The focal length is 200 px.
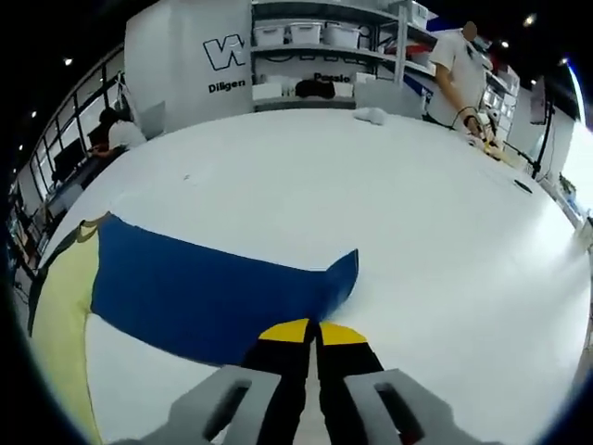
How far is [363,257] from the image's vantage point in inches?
7.21

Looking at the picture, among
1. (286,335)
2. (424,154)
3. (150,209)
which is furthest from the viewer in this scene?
(424,154)

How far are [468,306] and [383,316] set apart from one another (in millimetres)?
98

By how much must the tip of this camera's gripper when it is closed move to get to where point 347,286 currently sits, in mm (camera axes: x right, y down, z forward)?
(17, -17, 3)

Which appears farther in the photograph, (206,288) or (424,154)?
(424,154)

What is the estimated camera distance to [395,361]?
0.11 m

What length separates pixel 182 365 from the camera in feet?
0.34

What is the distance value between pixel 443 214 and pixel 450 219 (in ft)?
0.04

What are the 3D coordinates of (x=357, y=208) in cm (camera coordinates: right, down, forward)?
(6.2, -3.0, 23.7)

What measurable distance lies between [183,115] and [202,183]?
2.44 meters

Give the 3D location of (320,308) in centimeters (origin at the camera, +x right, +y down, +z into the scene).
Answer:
(0.9, 5.1, 12.4)

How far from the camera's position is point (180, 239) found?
0.20 m

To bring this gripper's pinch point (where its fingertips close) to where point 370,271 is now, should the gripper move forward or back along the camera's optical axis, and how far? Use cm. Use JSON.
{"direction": "forward", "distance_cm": 4.4}

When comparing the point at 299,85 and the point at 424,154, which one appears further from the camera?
the point at 299,85

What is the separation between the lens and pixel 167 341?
0.369 ft

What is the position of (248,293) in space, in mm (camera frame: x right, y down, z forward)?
(-46, 48, 144)

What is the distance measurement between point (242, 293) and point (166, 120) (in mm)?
2361

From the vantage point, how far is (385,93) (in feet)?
3.10

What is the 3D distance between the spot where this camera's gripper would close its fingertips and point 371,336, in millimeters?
45

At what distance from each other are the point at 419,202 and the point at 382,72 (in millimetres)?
2718

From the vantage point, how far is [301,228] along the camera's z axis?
21.2 centimetres

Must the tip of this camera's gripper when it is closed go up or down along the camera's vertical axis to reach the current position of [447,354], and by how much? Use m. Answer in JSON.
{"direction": "down", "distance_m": 0.046}

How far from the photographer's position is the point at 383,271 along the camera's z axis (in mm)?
171

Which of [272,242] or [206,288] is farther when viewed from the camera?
[272,242]

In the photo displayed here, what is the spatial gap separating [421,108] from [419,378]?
135.1 cm

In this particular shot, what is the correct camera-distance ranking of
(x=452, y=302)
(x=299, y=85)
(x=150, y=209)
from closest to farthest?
1. (x=452, y=302)
2. (x=150, y=209)
3. (x=299, y=85)

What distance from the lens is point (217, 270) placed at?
159 millimetres
